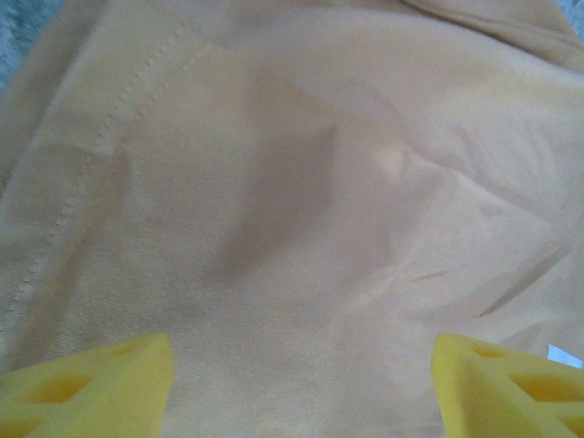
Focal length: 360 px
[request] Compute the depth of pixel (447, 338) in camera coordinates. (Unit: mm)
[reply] Approximately 85 millimetres.
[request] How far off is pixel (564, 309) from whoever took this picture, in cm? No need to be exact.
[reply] 25 centimetres.
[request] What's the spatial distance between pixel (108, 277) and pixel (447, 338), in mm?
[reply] Estimated: 92 millimetres.
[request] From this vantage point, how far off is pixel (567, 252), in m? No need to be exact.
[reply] I'd say 0.24 metres.
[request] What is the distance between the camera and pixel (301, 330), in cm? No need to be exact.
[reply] 14 centimetres from the camera.
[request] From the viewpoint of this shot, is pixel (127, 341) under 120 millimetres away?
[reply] yes
